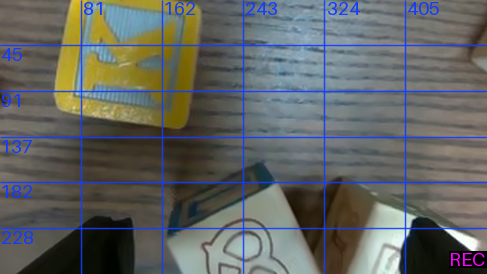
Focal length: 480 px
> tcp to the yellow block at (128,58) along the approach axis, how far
roughly 3.0 cm
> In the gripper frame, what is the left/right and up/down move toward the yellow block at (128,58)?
left: 2.7 cm, then up: 2.7 cm
